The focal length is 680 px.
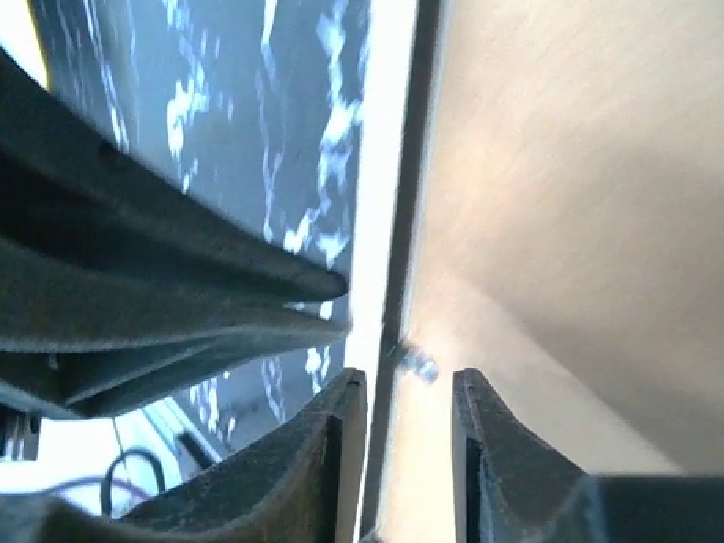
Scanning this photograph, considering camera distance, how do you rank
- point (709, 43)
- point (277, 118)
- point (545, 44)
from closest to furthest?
point (709, 43)
point (545, 44)
point (277, 118)

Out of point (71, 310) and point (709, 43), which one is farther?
point (71, 310)

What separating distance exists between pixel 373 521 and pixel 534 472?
0.603ft

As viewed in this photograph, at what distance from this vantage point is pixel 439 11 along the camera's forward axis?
0.157 meters

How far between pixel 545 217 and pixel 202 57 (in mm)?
192

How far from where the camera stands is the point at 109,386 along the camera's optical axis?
18.8cm

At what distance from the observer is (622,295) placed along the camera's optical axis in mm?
135

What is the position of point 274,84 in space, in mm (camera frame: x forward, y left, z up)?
(247, 30, 65)

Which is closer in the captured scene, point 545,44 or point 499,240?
point 545,44

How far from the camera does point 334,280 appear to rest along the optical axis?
0.210m

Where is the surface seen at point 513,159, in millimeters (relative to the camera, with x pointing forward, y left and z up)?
(150, -34, 25)

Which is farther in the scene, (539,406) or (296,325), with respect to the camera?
(296,325)

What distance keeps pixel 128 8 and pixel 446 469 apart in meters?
0.263

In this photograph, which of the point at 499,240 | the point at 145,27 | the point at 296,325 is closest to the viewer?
the point at 499,240

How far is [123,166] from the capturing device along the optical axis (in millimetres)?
170

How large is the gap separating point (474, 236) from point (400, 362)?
61mm

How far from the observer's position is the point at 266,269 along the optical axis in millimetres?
195

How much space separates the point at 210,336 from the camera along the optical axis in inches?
6.97

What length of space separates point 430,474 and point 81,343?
0.118 meters

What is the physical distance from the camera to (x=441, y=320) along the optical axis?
0.621 feet

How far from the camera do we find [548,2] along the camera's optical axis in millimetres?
134

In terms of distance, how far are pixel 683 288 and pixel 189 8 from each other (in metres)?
0.233

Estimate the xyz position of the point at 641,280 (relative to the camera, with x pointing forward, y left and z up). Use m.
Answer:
(0.131, -0.056, -0.002)
